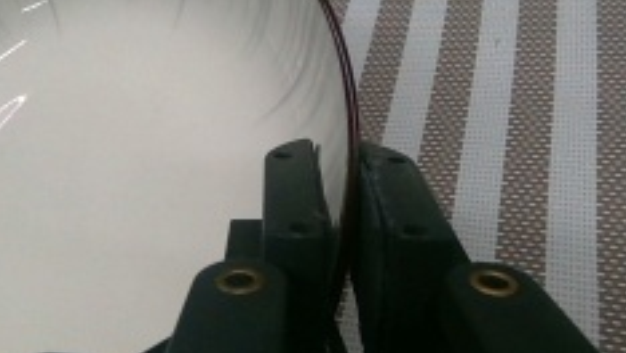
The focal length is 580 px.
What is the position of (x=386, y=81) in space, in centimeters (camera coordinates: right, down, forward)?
(2.3, -2.9, 18.1)

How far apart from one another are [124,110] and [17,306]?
61mm

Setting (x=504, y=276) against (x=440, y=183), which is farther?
(x=440, y=183)

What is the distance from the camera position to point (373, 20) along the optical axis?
0.20 metres

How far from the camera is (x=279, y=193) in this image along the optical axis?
85 mm

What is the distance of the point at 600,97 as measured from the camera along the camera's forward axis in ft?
0.53

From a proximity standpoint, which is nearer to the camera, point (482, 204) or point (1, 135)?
point (482, 204)

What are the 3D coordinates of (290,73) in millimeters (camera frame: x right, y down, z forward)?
(-5, -23, 130)

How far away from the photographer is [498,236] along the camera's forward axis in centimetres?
14.4

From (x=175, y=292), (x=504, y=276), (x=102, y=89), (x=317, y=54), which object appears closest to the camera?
(x=504, y=276)

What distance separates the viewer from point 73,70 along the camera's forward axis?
172mm

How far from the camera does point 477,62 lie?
17.7 cm

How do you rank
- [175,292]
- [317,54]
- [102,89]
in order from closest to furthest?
1. [317,54]
2. [175,292]
3. [102,89]

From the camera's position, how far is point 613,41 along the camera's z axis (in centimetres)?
17.2

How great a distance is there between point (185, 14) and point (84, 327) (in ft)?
0.29

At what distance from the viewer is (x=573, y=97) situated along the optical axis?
163mm

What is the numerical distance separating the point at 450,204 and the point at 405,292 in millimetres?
81

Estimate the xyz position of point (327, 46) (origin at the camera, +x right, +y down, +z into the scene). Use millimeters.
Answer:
(3, -25, 114)

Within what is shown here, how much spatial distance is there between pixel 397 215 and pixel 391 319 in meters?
0.01

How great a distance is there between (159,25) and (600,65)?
4.94 inches

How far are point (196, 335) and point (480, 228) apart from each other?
0.335ft

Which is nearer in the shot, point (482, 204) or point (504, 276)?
point (504, 276)

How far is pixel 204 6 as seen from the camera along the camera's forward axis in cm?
15.2
